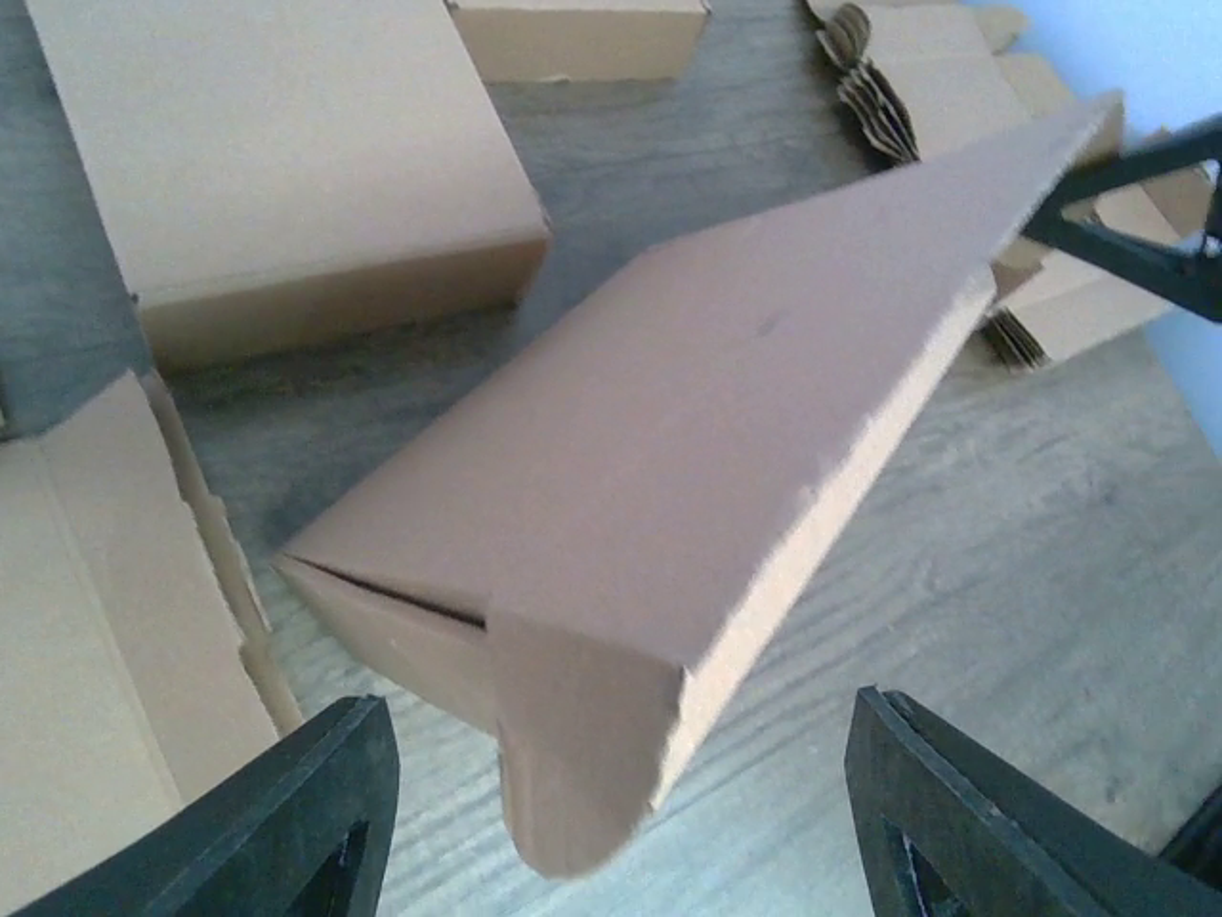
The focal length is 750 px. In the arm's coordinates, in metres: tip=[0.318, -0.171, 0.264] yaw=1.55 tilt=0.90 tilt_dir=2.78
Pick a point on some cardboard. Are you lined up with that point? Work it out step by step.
Cardboard: pixel (308, 180)
Where the gripper would land, going straight down: (503, 752)
Offset right in the picture: about -0.067 m
Offset up in the picture: about 0.235 m
Picture right, in the arm's axes = (cos(yaw), sin(yaw)) = (cos(1.55), sin(1.55)) = (0.021, 1.000)
Picture up, in the arm's axes = (-sin(yaw), cos(yaw)) = (-1.000, 0.021)
Move = offset right * picture right + offset up * picture up = -0.067 * (0.021, 1.000) + 0.235 * (-1.000, 0.021) = (-0.236, -0.062) m
New position = tip + move = (0.318, -0.171) + (-0.236, -0.062) = (0.082, -0.233) m
Length of the move = sqrt((-0.236)^2 + (-0.062)^2) = 0.244 m
Lined up (within 0.02 m)? 0.244 >= 0.02, so no
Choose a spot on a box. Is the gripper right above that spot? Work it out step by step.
Box: pixel (142, 686)
Where the gripper would land, going straight down: (503, 752)
Offset right in the picture: about -0.097 m
Offset up in the picture: about 0.028 m
Picture right, in the arm's axes = (cos(yaw), sin(yaw)) = (cos(1.55), sin(1.55)) = (0.021, 1.000)
Picture up, in the arm's axes = (-sin(yaw), cos(yaw)) = (-1.000, 0.021)
Move = offset right * picture right + offset up * picture up = -0.097 * (0.021, 1.000) + 0.028 * (-1.000, 0.021) = (-0.030, -0.096) m
New position = tip + move = (0.318, -0.171) + (-0.030, -0.096) = (0.288, -0.267) m
Length of the move = sqrt((-0.030)^2 + (-0.096)^2) = 0.101 m
Lined up (within 0.02 m)? 0.101 >= 0.02, so no
